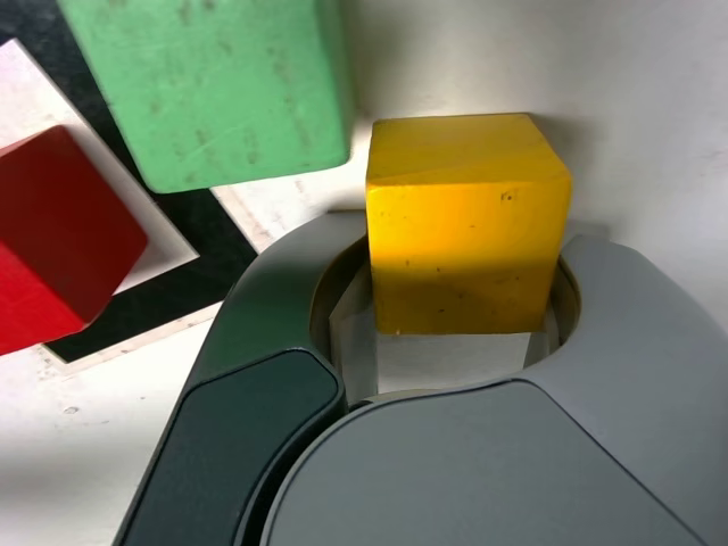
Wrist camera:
How far into the scene is the spot at pixel (693, 363), counting from the camera (m)? Return JSON.
Answer:
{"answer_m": 0.066}
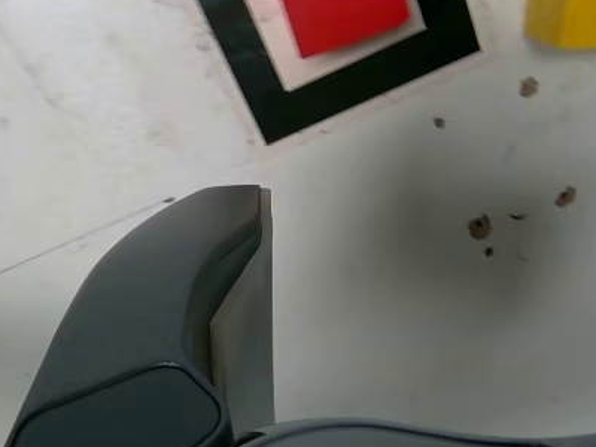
How far into the scene is the spot at pixel (170, 401), counting from the camera (m)? Return JSON.
Answer:
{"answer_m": 0.069}
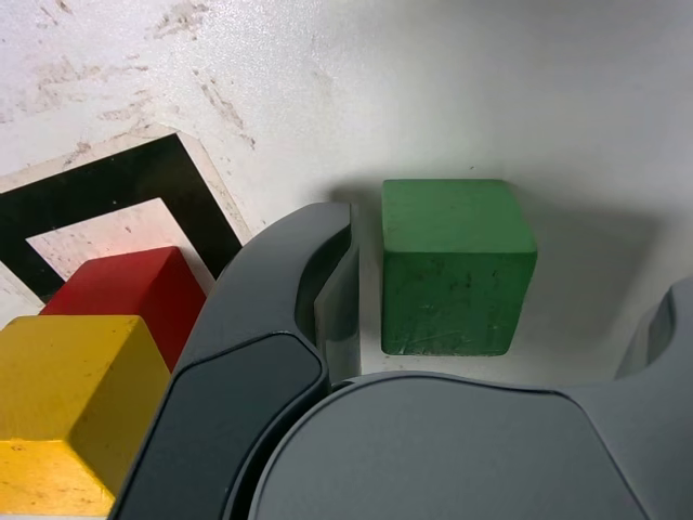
How far into the scene is the spot at pixel (115, 203), counting from the camera (m)? Return JSON.
Answer:
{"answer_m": 0.149}
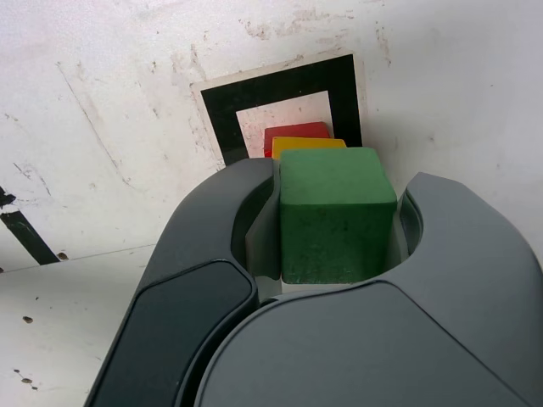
How far into the scene is the spot at pixel (155, 88), counting from the camera (m)? Return JSON.
Answer:
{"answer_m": 0.213}
